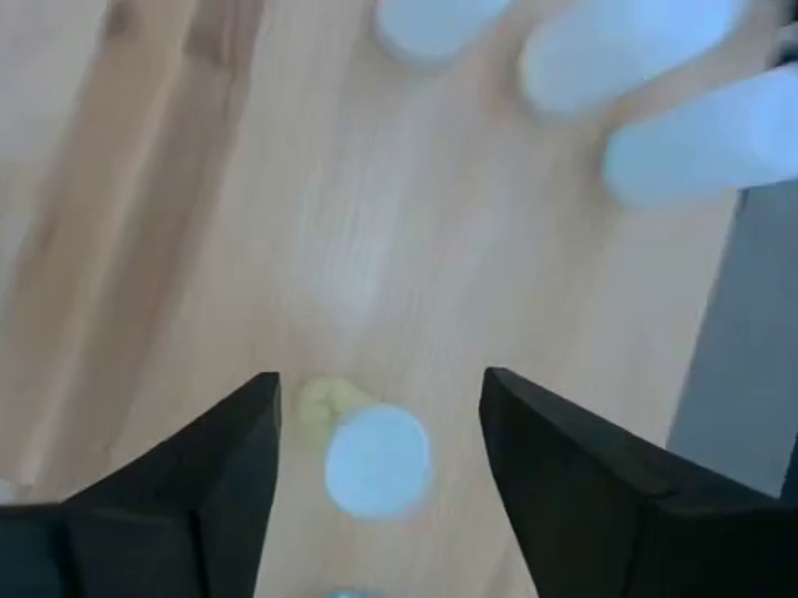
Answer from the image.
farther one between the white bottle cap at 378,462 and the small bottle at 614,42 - the small bottle
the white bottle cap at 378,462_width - 0.024 m
